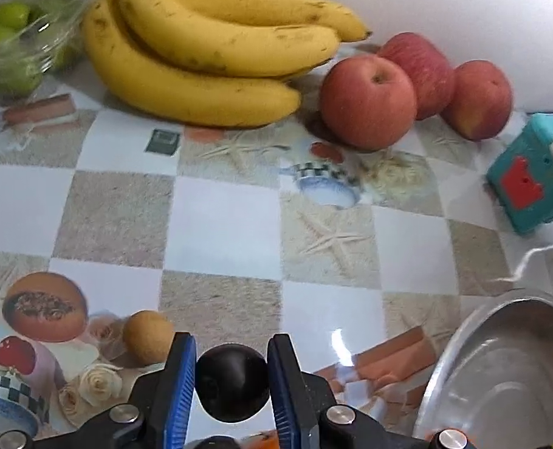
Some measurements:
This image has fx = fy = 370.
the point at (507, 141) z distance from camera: 36.3cm
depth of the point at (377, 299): 22.3cm
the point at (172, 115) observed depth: 24.3cm
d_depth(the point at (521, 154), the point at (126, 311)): 8.7cm
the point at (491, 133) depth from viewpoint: 32.1cm
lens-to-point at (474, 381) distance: 21.2cm
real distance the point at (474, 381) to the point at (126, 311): 22.7cm
